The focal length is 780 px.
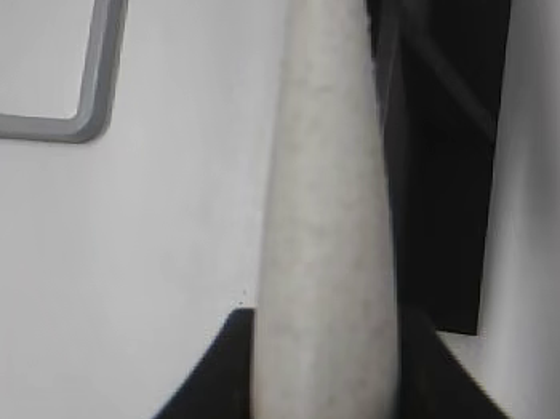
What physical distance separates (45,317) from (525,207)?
7.95 inches

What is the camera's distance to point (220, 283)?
32.2 cm

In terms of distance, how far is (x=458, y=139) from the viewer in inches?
11.75

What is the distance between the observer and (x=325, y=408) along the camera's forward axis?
8.6 centimetres

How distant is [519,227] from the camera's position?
0.297 meters

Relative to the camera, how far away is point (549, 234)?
0.294 m

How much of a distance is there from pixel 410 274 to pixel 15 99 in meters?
0.185

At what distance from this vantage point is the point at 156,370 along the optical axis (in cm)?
32.4

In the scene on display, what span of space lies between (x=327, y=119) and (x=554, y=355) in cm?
21.8

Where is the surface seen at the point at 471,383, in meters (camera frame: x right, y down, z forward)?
(0.023, 0.021, 0.093)

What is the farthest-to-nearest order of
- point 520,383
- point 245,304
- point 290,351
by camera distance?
point 245,304, point 520,383, point 290,351

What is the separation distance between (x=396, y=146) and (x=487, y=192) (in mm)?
85

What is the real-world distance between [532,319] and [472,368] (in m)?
0.029

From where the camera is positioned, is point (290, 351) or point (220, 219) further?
point (220, 219)

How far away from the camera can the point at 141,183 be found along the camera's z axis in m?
0.336

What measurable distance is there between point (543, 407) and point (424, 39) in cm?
15.2

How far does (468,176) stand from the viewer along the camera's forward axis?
30.0 cm

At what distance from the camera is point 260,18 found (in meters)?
0.333

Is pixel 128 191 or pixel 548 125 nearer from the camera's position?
pixel 548 125

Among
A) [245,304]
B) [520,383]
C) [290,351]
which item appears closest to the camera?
[290,351]

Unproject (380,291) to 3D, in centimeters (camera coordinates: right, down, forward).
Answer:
(1.2, 1.0, 9.5)

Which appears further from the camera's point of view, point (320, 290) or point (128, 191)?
point (128, 191)

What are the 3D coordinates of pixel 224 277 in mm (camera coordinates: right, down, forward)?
(-22, 28, 322)
